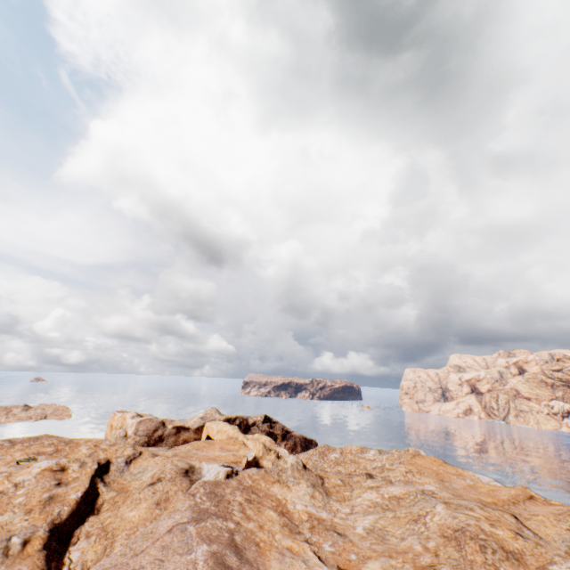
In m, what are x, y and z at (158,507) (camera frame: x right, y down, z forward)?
(-11.04, 19.47, 24.97)

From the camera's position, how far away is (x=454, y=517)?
2098 cm

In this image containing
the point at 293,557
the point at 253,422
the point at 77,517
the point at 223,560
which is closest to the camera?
the point at 223,560

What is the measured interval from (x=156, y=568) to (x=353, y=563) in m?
12.4

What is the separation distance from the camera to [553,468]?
3110 inches

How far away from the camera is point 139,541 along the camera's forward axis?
786 inches

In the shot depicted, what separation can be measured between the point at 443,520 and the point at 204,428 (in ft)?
178

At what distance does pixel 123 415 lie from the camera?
6419 centimetres

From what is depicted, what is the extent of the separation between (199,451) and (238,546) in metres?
32.0

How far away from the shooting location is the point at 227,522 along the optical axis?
2050 cm

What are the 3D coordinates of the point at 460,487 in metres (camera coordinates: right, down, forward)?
(19.26, 22.18, 31.20)

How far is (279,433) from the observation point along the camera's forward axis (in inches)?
3041

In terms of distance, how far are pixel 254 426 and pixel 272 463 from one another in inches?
910

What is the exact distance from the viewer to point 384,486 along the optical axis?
29688mm

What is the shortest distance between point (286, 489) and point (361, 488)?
815 cm

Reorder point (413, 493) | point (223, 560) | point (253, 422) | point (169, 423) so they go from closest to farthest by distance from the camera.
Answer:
point (223, 560), point (413, 493), point (169, 423), point (253, 422)

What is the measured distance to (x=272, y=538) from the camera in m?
20.0

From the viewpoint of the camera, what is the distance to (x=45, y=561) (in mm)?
19172

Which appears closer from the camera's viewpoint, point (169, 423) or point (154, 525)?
point (154, 525)

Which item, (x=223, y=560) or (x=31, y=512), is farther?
(x=31, y=512)

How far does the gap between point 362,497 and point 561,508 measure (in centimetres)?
1762

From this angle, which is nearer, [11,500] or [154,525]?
[154,525]

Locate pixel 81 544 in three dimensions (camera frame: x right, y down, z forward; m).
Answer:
(-15.66, 19.98, 21.94)
